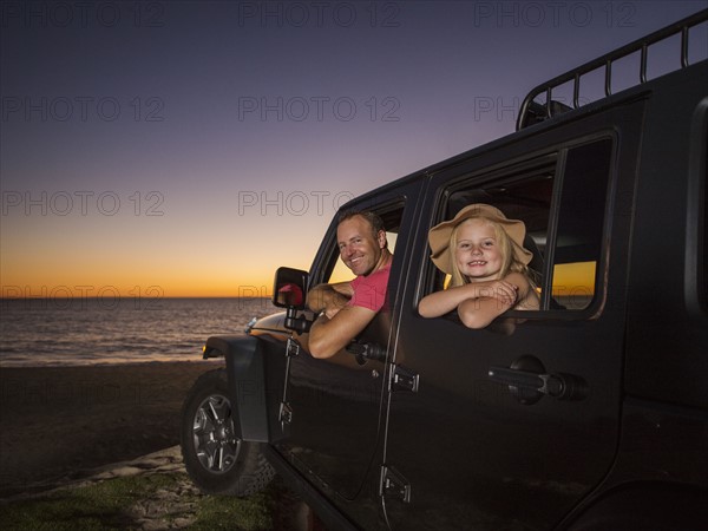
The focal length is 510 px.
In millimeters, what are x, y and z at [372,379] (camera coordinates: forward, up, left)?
(2133, -479, -77)

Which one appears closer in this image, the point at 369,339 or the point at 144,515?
the point at 369,339

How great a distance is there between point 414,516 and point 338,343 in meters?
0.80

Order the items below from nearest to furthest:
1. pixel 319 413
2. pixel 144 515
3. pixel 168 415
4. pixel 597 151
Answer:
pixel 597 151 < pixel 319 413 < pixel 144 515 < pixel 168 415

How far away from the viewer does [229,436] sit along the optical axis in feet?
12.2

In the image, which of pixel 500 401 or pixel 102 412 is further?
pixel 102 412

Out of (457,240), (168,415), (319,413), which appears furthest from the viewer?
(168,415)

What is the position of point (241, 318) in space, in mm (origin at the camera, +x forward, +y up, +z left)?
(62594, -6481, 13909)

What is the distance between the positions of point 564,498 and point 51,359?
23.1m

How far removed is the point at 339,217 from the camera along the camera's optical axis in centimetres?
326

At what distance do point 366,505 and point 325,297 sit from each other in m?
1.12

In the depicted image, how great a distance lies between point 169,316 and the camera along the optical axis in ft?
195

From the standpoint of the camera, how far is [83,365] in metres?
18.5

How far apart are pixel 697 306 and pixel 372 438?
1354 mm

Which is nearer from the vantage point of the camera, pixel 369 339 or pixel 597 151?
pixel 597 151

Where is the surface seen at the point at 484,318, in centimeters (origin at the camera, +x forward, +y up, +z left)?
(156, -16, -40)

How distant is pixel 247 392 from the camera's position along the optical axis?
3.40 meters

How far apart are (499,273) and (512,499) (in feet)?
2.61

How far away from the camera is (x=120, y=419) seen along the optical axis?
7.89 m

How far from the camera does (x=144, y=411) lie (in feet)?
28.4

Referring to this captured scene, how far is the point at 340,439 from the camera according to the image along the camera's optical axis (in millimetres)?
2408

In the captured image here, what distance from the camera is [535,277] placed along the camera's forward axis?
7.39ft

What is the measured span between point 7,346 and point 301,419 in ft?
91.7
